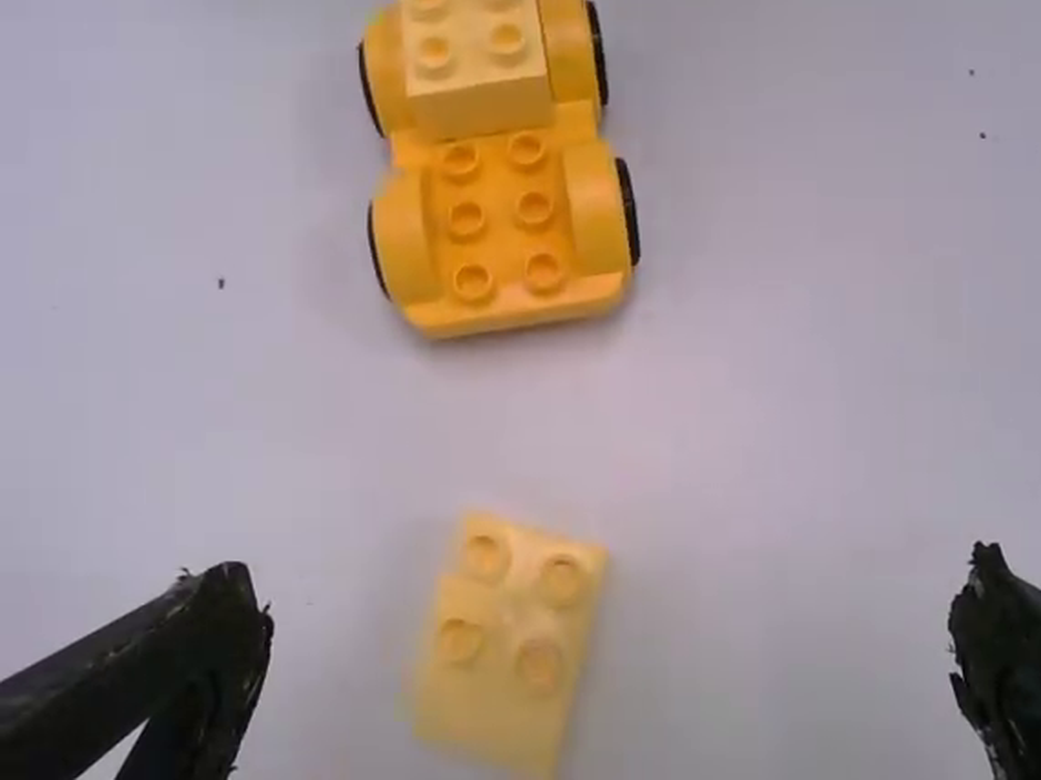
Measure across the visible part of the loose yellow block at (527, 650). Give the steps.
Real size: about 3.2 cm
Endpoints: (426, 623), (583, 665)
Apparent size = sqrt((583 - 426)^2 + (665 - 623)^2) = 163 px
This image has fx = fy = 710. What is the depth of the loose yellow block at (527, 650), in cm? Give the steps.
Distance = focal length * real size / apparent size = 710 * 3.2 / 163 = 13.9 cm
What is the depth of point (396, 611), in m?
0.160
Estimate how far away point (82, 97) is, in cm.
20.8
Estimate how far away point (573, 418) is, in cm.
17.2
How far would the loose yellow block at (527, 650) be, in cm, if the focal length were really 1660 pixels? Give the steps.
Distance = focal length * real size / apparent size = 1660 * 3.2 / 163 = 32.6 cm
